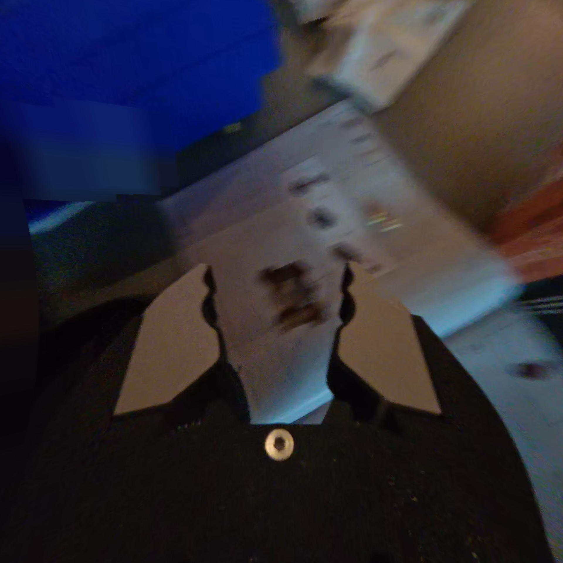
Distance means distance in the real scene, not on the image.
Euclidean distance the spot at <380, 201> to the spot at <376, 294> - 4.1 inches.
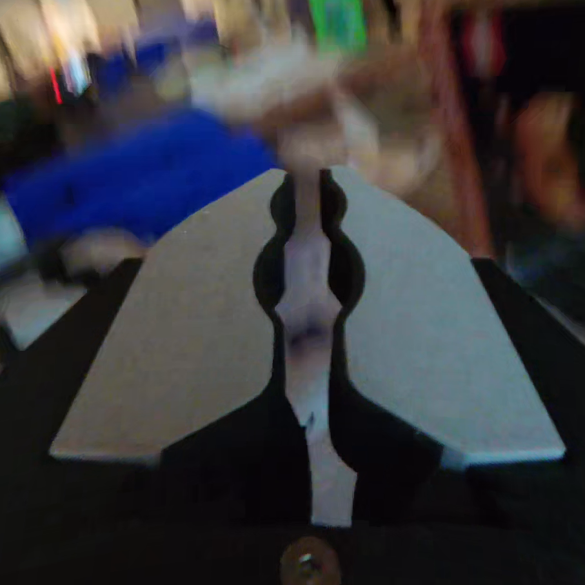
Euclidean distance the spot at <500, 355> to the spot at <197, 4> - 180.4 inches.
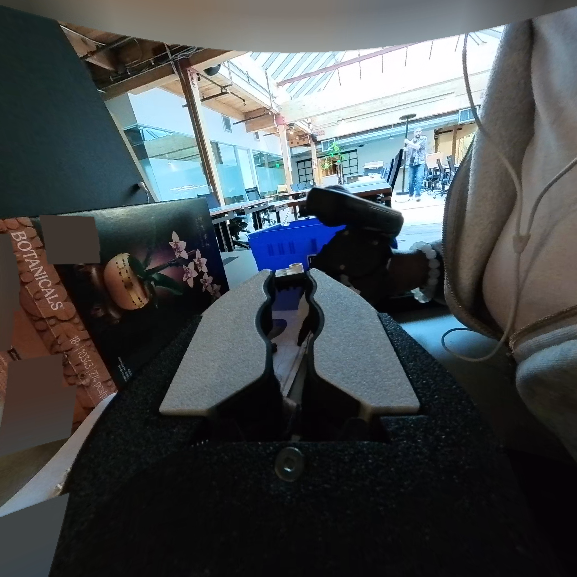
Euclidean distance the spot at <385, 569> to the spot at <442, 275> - 11.7 inches.
